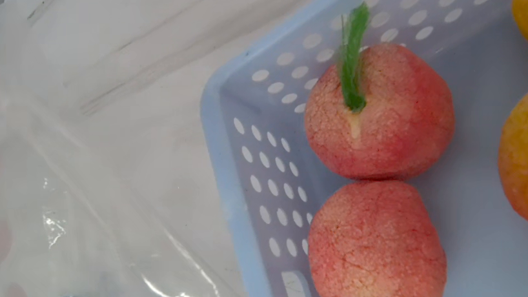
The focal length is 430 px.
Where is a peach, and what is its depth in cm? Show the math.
Pixel: (376, 259)
Opposite edges: (314, 283), (438, 236)
Apparent size = √((438 − 314)² + (283 − 236)²) = 133 px
Real size ≈ 5.4 cm
Distance from the camera = focal length × real size / apparent size = 430 × 5.4 / 133 = 17.5 cm
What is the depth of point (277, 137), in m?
0.244
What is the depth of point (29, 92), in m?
0.432
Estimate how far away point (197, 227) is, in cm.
30.2
